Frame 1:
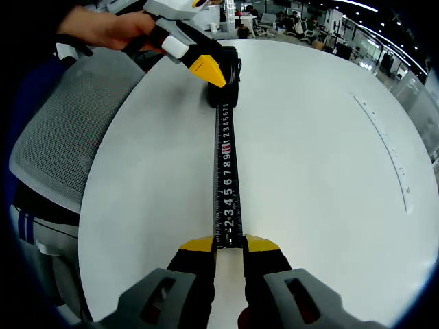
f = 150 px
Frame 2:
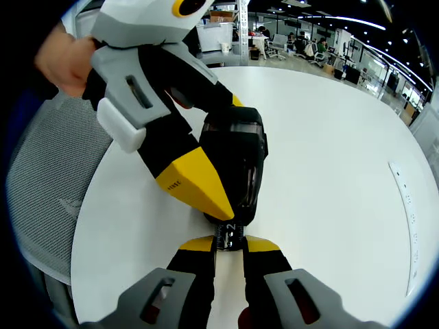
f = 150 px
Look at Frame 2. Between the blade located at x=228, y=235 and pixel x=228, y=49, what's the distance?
Just about 125 cm.
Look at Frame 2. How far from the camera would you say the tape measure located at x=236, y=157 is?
Roughly 9 cm from the viewpoint.
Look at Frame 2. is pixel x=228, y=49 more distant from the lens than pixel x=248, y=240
yep
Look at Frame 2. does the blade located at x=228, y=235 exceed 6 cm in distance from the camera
yep
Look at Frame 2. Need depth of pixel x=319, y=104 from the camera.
About 26 cm.
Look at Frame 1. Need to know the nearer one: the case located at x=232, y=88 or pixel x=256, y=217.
It looks like pixel x=256, y=217 is nearer.
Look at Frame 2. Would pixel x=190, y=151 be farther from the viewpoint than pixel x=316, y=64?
nope
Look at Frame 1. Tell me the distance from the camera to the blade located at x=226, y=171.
About 14 cm from the camera.
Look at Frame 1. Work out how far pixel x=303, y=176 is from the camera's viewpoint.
Approximately 15 cm.
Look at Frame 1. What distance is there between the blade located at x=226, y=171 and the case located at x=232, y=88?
roughly 12 cm
